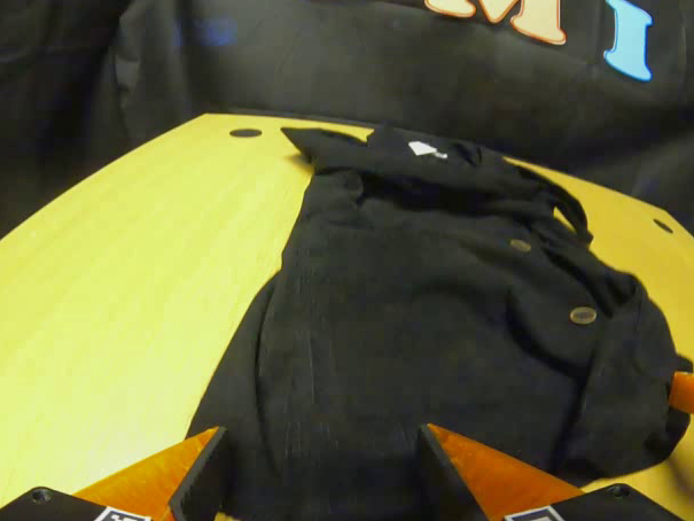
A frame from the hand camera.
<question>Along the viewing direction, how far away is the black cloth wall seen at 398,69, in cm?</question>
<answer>65.3 centimeters.</answer>
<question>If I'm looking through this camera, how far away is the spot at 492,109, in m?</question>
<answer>0.679 meters.</answer>
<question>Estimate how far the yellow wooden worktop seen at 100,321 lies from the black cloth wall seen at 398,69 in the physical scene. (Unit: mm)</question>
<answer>729 millimeters.</answer>
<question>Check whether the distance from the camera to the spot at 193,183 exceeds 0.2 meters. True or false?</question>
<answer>True.</answer>
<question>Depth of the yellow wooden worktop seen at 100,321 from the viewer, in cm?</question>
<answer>18.5 centimeters.</answer>
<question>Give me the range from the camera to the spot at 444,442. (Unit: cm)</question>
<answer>11.4 centimeters.</answer>
